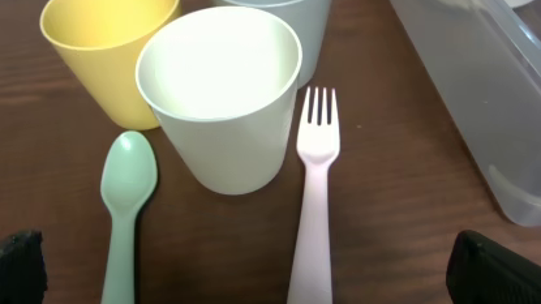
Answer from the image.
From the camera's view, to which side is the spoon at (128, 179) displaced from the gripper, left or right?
Left
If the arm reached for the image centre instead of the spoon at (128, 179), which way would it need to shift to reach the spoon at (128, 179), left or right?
Left
